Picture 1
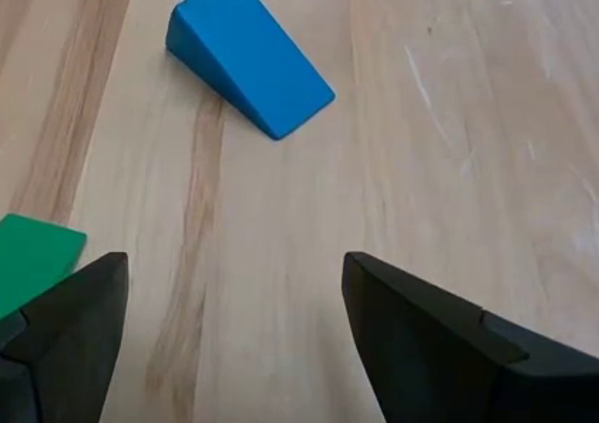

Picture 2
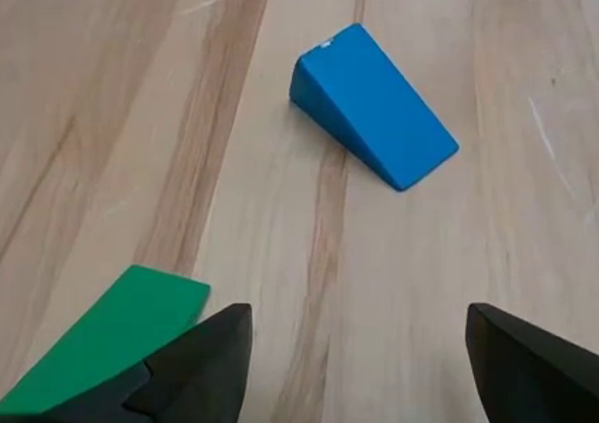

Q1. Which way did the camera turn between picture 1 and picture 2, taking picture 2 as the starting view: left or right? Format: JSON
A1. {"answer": "right"}

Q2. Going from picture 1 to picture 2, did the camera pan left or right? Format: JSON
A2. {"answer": "left"}

